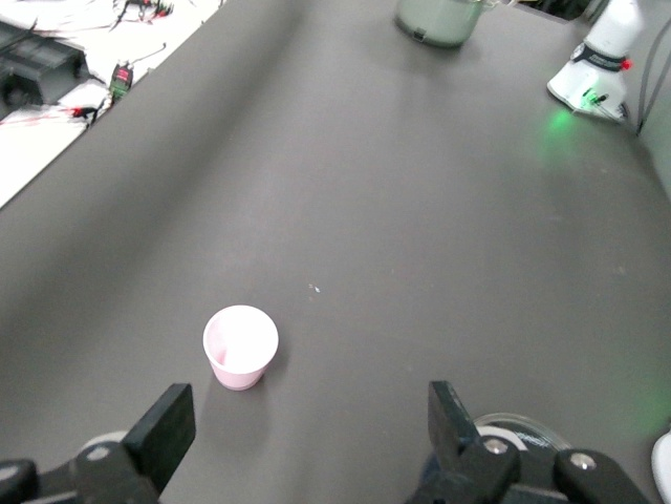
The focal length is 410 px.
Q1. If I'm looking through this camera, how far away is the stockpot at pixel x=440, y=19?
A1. 112.5 cm

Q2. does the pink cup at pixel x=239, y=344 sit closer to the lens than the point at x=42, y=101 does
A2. Yes

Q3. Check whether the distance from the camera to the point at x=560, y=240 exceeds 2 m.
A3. No

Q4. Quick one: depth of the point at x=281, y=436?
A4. 45.5 cm

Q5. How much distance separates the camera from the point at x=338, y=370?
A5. 51.8 cm

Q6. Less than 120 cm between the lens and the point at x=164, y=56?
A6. Yes

